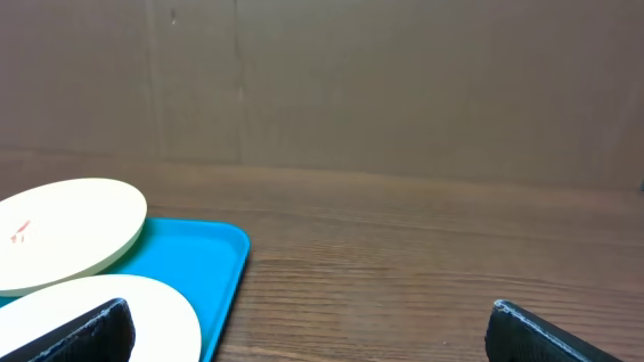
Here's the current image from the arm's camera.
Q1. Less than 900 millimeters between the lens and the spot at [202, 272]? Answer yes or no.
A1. Yes.

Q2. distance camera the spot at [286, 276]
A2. Around 379 millimeters.

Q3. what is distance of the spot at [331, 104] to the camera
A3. Around 587 millimeters.

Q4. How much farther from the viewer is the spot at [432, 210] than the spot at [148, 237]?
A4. Around 98 millimeters.

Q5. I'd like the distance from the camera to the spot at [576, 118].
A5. Around 564 millimeters.

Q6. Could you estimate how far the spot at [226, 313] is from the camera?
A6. Around 312 millimeters.

